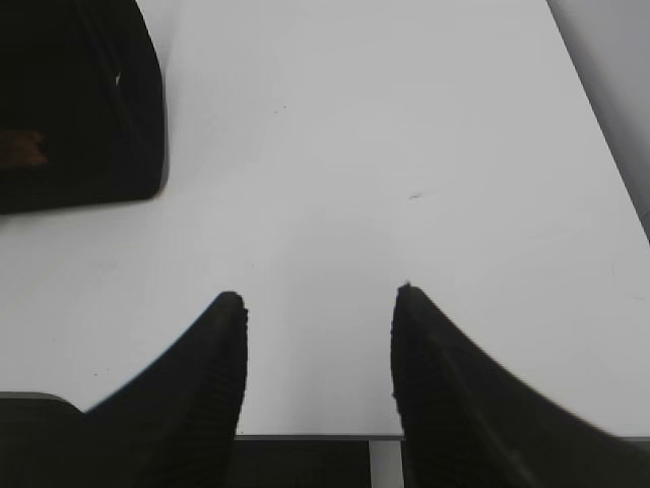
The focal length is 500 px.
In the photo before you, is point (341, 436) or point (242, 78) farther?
point (242, 78)

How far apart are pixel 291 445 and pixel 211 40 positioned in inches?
15.33

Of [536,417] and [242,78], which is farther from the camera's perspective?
[242,78]

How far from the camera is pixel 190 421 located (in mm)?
71

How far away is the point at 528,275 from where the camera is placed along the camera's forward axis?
374mm

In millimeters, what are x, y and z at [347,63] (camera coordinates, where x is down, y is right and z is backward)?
(-160, 20, -496)

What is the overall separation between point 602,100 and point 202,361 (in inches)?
20.85

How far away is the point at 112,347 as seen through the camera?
0.33m

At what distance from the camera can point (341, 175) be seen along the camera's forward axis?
41.8cm

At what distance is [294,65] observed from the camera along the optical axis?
490 mm

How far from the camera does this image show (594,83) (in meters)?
0.51

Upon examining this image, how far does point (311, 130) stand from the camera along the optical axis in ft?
1.46

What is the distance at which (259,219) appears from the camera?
0.39 metres

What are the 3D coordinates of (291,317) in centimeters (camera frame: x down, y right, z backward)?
(6.4, -2.5, -34.6)

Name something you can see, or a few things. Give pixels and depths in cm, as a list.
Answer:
- bag (82,102): 31.7 cm

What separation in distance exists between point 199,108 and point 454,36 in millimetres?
277

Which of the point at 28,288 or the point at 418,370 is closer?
the point at 418,370

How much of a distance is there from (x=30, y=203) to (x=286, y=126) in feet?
0.69
